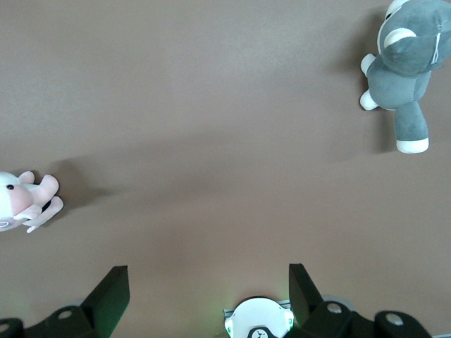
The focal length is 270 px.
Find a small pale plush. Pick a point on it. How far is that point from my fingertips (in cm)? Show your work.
Where the fingertips would meet: at (209, 269), depth ≈ 16.4 cm
Small pale plush: at (29, 203), depth ≈ 53.3 cm
Forward = object depth - fingertip depth = 53.3 - 16.4 = 36.9 cm
Right of the fingertips ≈ -38.0 cm
Down from the fingertips ≈ 0.7 cm
Distance = sqrt(forward^2 + right^2 + down^2) = sqrt(36.9^2 + (-38.0)^2 + 0.7^2) = 53.0 cm
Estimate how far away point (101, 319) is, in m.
0.117
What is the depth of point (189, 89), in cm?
57.5
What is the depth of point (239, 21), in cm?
53.8
